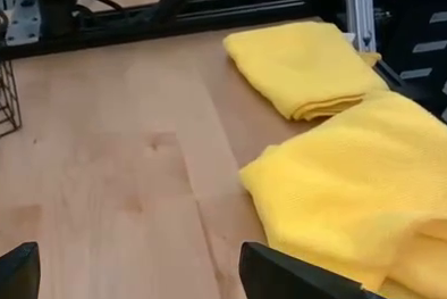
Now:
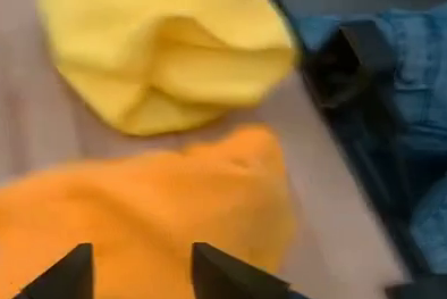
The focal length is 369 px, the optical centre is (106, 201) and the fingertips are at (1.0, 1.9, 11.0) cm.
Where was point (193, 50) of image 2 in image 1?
out of view
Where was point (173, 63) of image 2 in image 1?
[420, 257]
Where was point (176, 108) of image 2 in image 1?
out of view
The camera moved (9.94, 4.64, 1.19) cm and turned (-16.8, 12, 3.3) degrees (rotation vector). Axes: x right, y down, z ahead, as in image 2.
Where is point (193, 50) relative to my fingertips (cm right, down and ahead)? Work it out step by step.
In image 1: out of view, so can't triangulate
Depth ~ 24.2 cm
Right of the camera = (x - centre x) * depth / focal length = (193 - 106) * 24.2 / 369 = 5.7 cm
Down from the camera = (y - centre y) * depth / focal length = (50 - 201) * 24.2 / 369 = -9.9 cm
From the fingertips = (right, down, depth) - fingertips = (5.7, -9.9, 24.2) - (1.0, 1.9, 11.0) = (4.7, -11.8, 13.2) cm
Is that point where the fingertips would close? no
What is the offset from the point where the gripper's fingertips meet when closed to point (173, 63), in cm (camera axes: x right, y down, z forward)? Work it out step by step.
In image 1: (420, 257)
Lens distortion: small
Without the rotation = (420, 257) rotated by (16.8, -12, -3.3) degrees = (306, 134)
Disparity in x = 306 - 173 = 133 px
Pixels from centre = 306 - 106 = 200 px
Depth = (focal length * move right - pixels from centre * move ahead) / disparity = (369 * 9.94 - 200 * 1.19) / 133 = (3667.86 - 238) / 133 = 3429.86 / 133 = 25.8 cm
Right of the camera = (x - centre x) * depth / focal length = (173 - 106) * 25.8 / 369 = 4.7 cm
Down from the camera = (y - centre y) * depth / focal length = (63 - 201) * 25.8 / 369 = -9.6 cm
From the fingertips = (right, down, depth) - fingertips = (4.7, -9.6, 25.8) - (1.0, 1.9, 11.0) = (3.7, -11.5, 14.8) cm
Is that point where the fingertips would close? no
